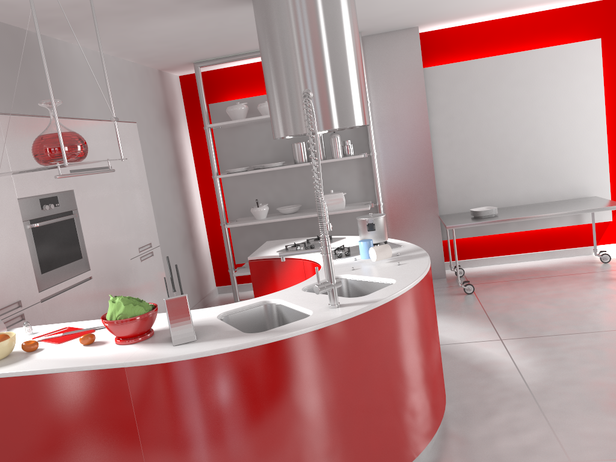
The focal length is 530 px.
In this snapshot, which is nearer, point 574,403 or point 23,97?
point 574,403

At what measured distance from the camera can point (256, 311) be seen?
99.0 inches

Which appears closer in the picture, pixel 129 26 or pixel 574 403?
pixel 574 403

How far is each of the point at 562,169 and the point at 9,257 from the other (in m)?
4.95

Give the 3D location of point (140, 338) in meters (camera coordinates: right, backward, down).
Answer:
(-0.68, -2.18, 0.44)

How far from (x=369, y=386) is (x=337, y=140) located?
3324 mm

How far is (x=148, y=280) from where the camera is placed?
15.7 ft

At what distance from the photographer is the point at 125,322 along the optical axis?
6.95 ft

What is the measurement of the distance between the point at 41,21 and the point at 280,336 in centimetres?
275

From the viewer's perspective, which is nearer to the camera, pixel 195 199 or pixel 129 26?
pixel 129 26

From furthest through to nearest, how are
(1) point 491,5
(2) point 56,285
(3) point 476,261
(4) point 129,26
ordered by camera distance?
(3) point 476,261 > (1) point 491,5 > (4) point 129,26 > (2) point 56,285

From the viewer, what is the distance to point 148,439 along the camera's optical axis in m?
2.01

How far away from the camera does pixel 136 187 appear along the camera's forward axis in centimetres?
477

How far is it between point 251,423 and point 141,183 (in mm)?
3356

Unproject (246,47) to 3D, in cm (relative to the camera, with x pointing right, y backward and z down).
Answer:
(-58, -510, -176)

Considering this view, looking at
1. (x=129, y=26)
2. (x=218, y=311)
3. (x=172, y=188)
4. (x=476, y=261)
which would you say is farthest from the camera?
(x=476, y=261)

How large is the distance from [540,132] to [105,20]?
4.14 meters

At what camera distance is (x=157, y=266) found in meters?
5.01

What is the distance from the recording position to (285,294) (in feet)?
8.48

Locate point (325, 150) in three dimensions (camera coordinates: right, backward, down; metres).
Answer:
(0.17, -5.30, -0.80)

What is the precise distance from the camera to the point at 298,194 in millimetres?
5840

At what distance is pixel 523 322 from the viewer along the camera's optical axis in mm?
4136

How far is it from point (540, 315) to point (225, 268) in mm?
3597
